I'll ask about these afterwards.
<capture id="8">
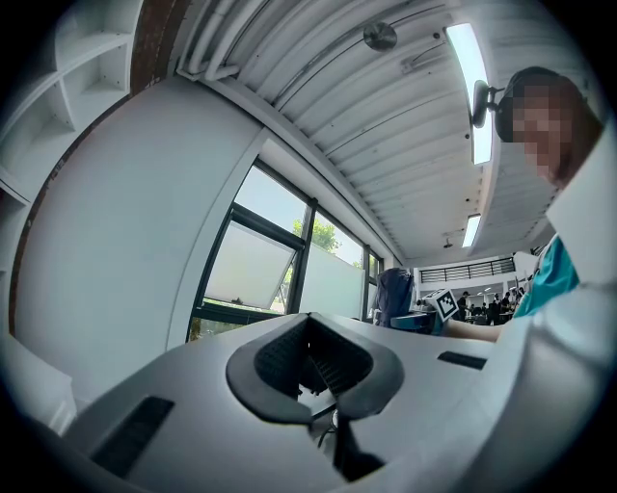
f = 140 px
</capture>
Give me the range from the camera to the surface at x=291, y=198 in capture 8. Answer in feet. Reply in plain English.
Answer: Measured from the camera, the surface at x=291, y=198 in capture 8 is 5.9 feet away.
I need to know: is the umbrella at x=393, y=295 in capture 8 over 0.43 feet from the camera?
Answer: Yes
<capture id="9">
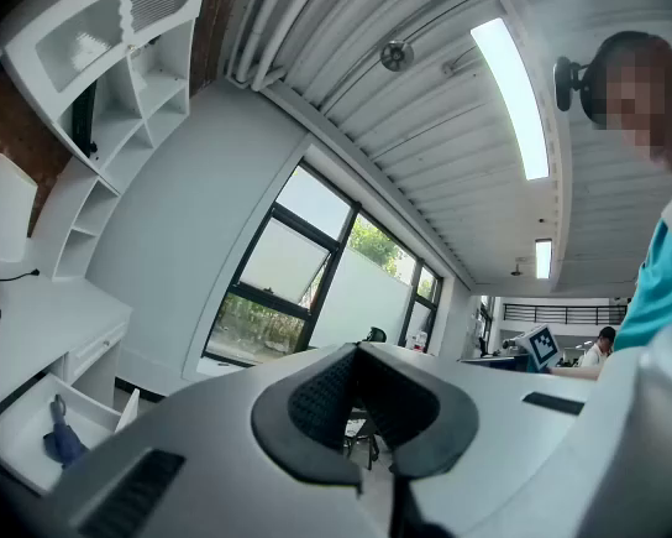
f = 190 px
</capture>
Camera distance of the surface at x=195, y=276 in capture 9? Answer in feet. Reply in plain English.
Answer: The depth of the surface at x=195, y=276 in capture 9 is 4.0 feet.
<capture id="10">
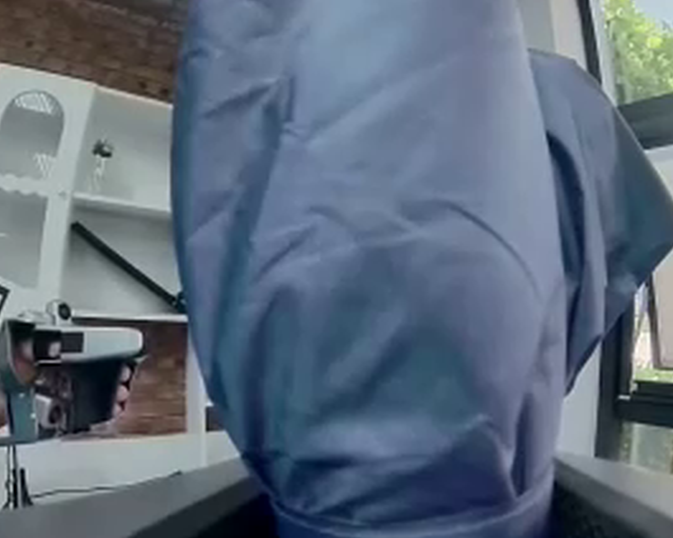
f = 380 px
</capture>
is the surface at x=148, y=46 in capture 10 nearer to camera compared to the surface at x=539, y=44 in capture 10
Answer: No
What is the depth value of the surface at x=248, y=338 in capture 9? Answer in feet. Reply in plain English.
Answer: The camera depth at the surface at x=248, y=338 in capture 9 is 5.8 feet.
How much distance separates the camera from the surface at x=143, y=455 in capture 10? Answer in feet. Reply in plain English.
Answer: The surface at x=143, y=455 in capture 10 sits 4.1 feet from the camera.
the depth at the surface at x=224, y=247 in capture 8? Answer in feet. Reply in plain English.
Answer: From the lens, the surface at x=224, y=247 in capture 8 is about 4.0 feet away.
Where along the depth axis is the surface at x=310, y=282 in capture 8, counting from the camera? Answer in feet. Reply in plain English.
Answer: The surface at x=310, y=282 in capture 8 appears at a camera distance of 5.8 feet.
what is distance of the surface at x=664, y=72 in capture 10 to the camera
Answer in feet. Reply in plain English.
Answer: The range from the camera to the surface at x=664, y=72 in capture 10 is 2.9 feet.
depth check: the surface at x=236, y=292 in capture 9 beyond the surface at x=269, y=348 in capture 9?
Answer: No
